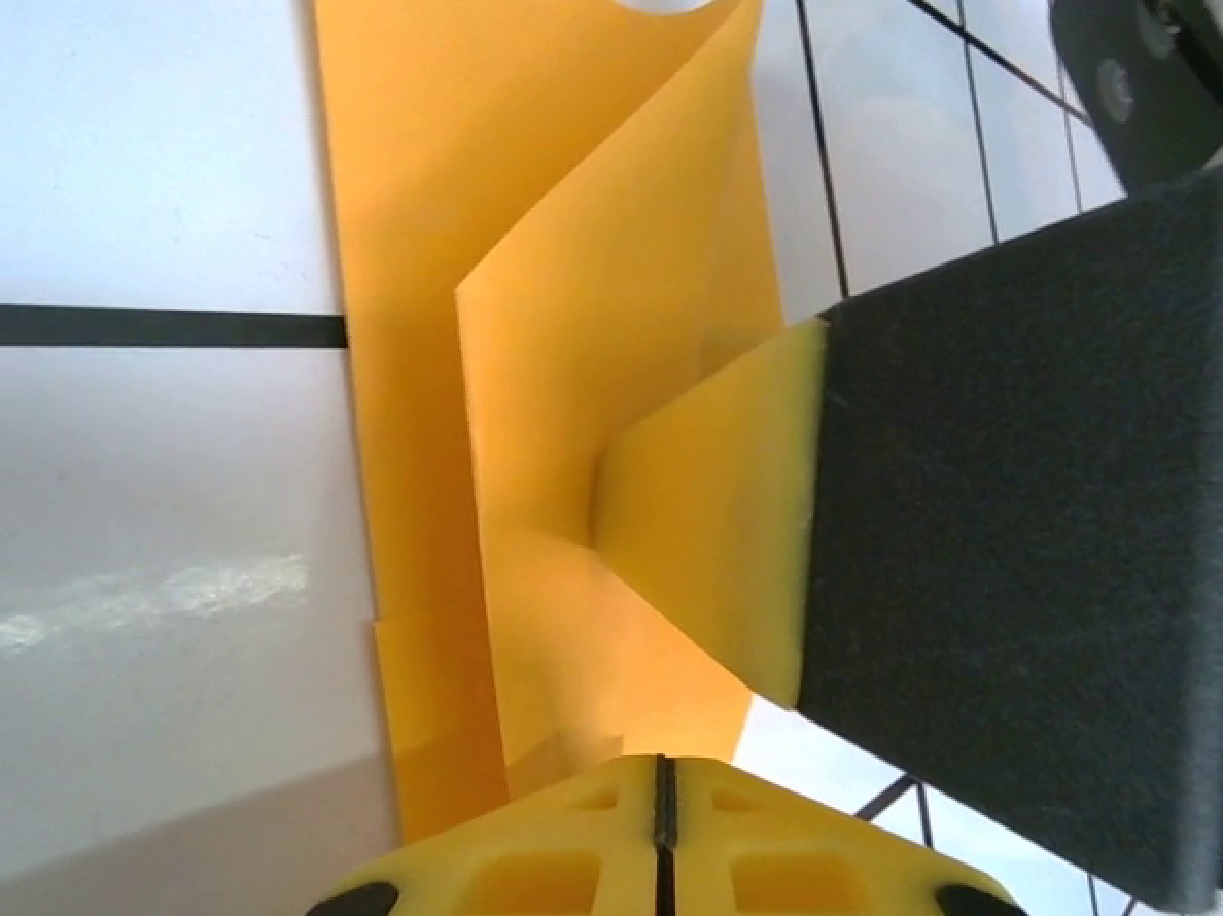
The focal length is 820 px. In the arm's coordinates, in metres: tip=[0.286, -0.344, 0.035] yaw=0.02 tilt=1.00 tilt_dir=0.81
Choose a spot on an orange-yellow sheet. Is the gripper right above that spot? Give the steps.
Orange-yellow sheet: at (538, 114)
Where the gripper would land: (667, 795)
Offset right in the image ~ -0.003 m
Offset up in the image ~ 0.096 m
Image right, in the arm's axes = (cos(yaw), sin(yaw)) = (cos(0.02), sin(0.02)) = (1.000, 0.020)
Image up, in the arm's axes = (-sin(yaw), cos(yaw)) = (-0.020, 1.000)
Move = offset right * image right + offset up * image up = -0.003 * (1.000, 0.020) + 0.096 * (-0.020, 1.000) = (-0.005, 0.096) m
New position = tip + move = (0.286, -0.344) + (-0.005, 0.096) = (0.281, -0.248) m
Length of the move = sqrt((-0.005)**2 + 0.096**2) = 0.096 m
Lined up (within 0.02 m)? 0.096 >= 0.02, so no
